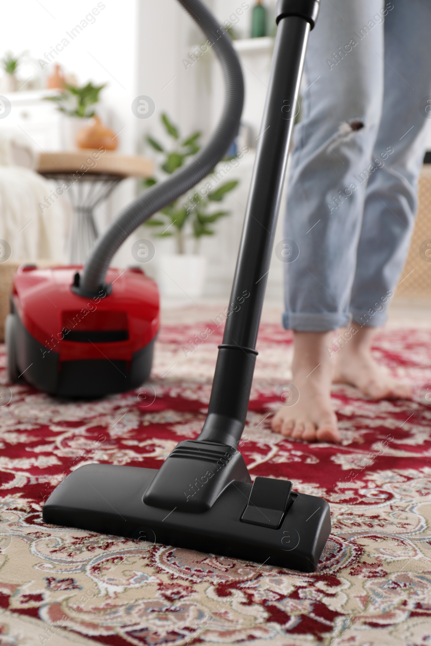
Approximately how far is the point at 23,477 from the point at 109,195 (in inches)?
115

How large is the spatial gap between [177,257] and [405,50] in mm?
2598

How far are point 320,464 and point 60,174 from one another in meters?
2.40

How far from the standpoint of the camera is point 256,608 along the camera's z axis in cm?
39

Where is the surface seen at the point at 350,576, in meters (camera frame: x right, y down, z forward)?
(0.11, 0.20, 0.44)

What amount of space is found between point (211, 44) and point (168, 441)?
748 mm

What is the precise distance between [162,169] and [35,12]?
153 cm

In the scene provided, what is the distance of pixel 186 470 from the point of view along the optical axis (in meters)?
0.48

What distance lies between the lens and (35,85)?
401 cm

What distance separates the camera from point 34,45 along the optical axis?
3.89 m

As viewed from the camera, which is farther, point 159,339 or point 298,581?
point 159,339

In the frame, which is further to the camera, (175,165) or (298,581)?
(175,165)

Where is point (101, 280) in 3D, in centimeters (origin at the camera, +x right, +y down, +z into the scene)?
(-20, -7, 97)

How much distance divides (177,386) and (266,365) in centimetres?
33

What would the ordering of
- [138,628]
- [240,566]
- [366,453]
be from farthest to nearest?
[366,453]
[240,566]
[138,628]

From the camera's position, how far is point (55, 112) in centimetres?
355

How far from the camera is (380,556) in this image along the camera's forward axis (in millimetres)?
473

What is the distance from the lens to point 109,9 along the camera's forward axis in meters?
3.48

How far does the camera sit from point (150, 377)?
45.9 inches

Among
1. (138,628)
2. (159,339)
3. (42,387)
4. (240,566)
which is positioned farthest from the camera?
(159,339)

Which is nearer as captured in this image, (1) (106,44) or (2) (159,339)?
(2) (159,339)

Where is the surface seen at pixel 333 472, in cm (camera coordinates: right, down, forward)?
(14, 18, 67)

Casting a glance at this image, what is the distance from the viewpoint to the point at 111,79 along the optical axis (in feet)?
11.6
